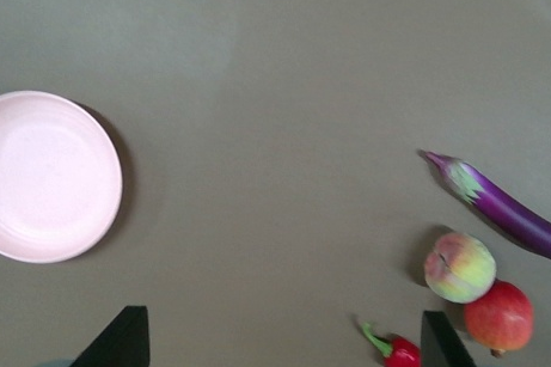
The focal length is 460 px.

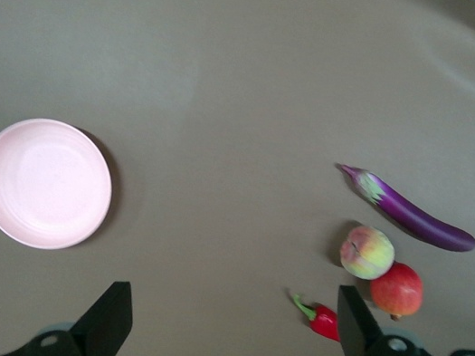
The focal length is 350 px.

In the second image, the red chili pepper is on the right.
